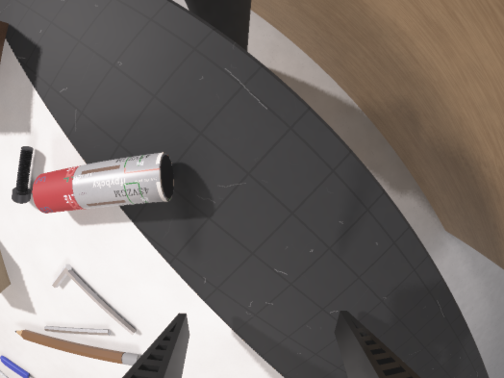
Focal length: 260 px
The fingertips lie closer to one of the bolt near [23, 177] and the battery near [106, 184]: the battery.
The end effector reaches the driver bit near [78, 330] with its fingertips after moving 12.5 centimetres to the left, 3.8 centimetres down and 2.2 centimetres forward.
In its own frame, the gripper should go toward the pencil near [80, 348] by 12.8 centimetres to the left and 5.4 centimetres down.
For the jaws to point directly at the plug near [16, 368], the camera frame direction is down.
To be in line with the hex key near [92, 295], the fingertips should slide 10.1 centimetres to the left.
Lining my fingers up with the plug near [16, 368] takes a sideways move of 25.0 centimetres to the left.
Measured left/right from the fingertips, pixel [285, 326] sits 1.6 centimetres to the right.
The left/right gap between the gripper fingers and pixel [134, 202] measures 5.6 centimetres to the left.
